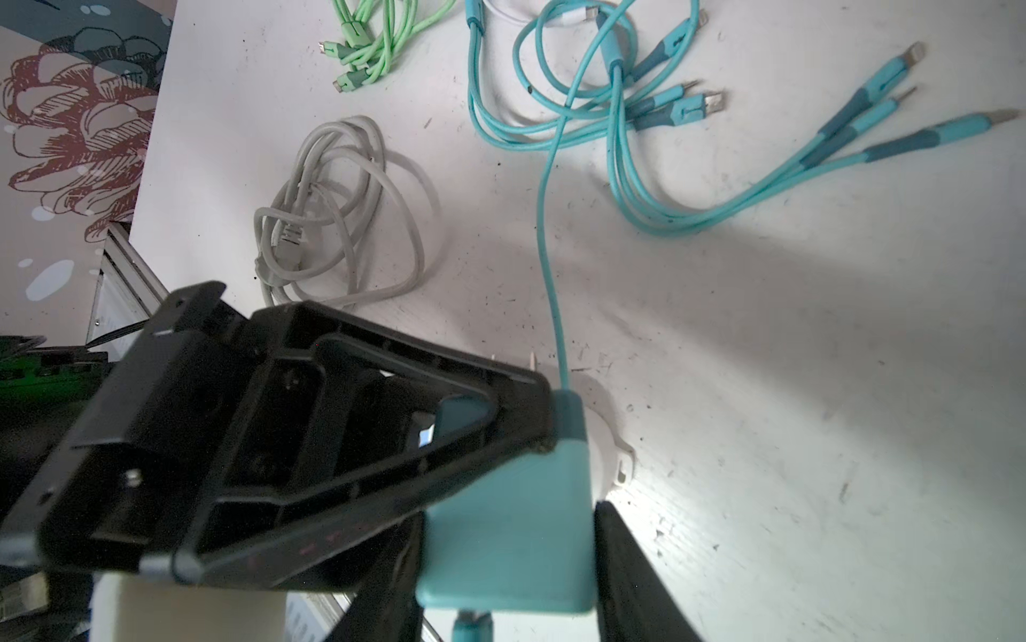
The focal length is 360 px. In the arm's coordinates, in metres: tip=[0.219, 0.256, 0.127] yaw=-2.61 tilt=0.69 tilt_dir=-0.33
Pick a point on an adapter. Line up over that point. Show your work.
Adapter: at (511, 517)
Where the gripper would land: (507, 521)
Error right in the image ≈ 0.007 m
Error up in the image ≈ 0.008 m
Image right, in the arm's axes = (cos(yaw), sin(yaw)) = (cos(-2.61), sin(-2.61)) = (-0.862, -0.507)
Image up, in the arm's axes = (-sin(yaw), cos(yaw)) = (0.507, -0.862)
Move = error right · image right + error up · image up = 0.007 · (-0.862, -0.507) + 0.008 · (0.507, -0.862) = (-0.002, -0.010) m
Target = tip + move = (0.219, 0.256) + (-0.002, -0.010) = (0.217, 0.246) m
Length of the move = √((-0.002)² + (-0.010)²) = 0.010 m
Lined up already (within 0.02 m)? 0.010 < 0.02, so yes
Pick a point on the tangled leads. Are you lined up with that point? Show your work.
Tangled leads: at (613, 139)
Where the gripper would land: (507, 521)
Error right in the image ≈ 0.009 m
Error up in the image ≈ 0.137 m
Image right, in the arm's axes = (cos(yaw), sin(yaw)) = (cos(-2.61), sin(-2.61)) = (-0.862, -0.507)
Image up, in the arm's axes = (-sin(yaw), cos(yaw)) = (0.507, -0.862)
Move = error right · image right + error up · image up = 0.009 · (-0.862, -0.507) + 0.137 · (0.507, -0.862) = (0.062, -0.123) m
Target = tip + move = (0.219, 0.256) + (0.062, -0.123) = (0.281, 0.133) m
Length of the move = √(0.062² + (-0.123)²) = 0.138 m
Lined up (within 0.02 m)? 0.138 ≥ 0.02, so no
